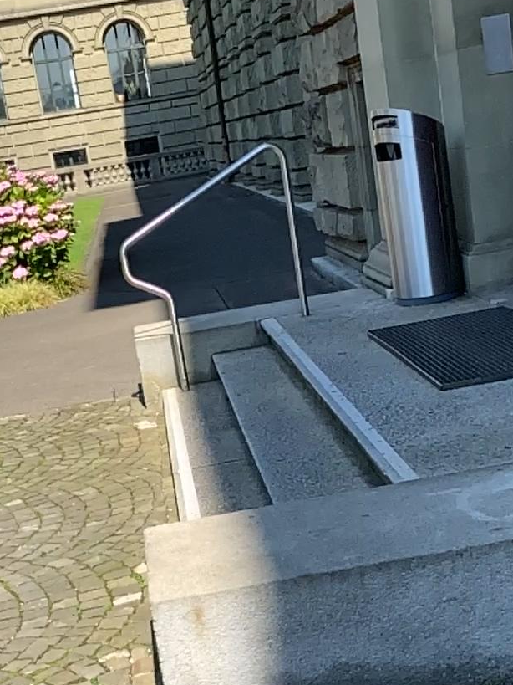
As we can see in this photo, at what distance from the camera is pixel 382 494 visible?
3687mm

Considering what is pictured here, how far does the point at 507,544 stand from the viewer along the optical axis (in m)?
3.31

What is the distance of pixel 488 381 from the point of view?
495 cm

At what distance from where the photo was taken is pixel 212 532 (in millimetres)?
3524

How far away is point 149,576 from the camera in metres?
3.41
